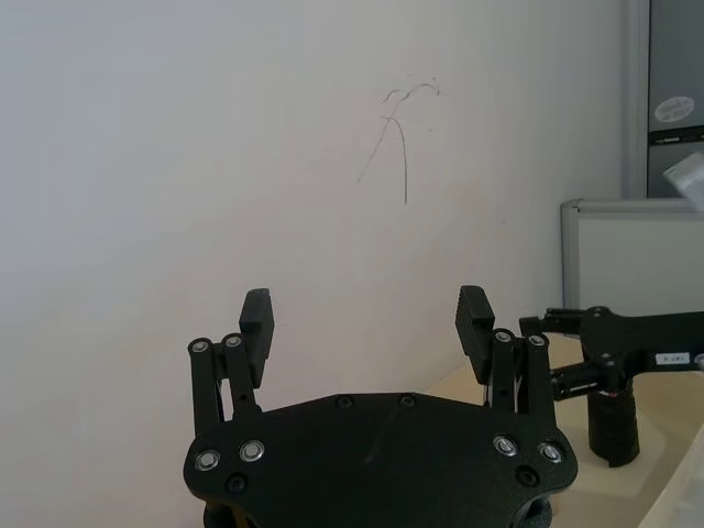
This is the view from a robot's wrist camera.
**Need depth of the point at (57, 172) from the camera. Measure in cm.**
31.3

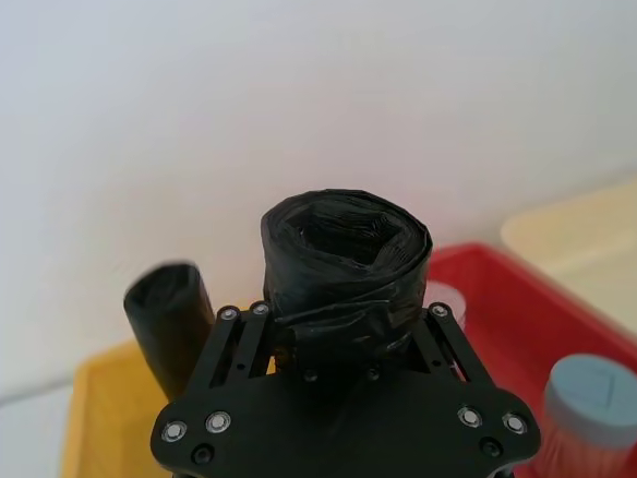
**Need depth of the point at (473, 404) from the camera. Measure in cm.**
10.9

